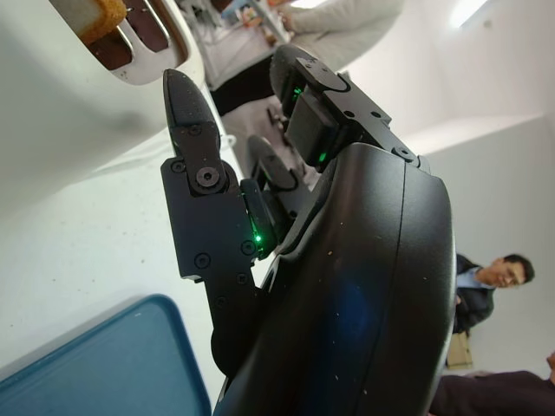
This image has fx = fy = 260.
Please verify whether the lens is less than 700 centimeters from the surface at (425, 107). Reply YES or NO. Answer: YES
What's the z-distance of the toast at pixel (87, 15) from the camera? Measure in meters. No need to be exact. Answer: Around 0.10 meters
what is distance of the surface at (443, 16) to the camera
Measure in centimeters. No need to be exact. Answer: Around 294 centimeters
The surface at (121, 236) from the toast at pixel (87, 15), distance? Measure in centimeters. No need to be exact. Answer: Around 21 centimeters
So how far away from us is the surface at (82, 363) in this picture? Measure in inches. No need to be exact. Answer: Around 8 inches
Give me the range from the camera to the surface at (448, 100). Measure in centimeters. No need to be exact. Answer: Around 325 centimeters
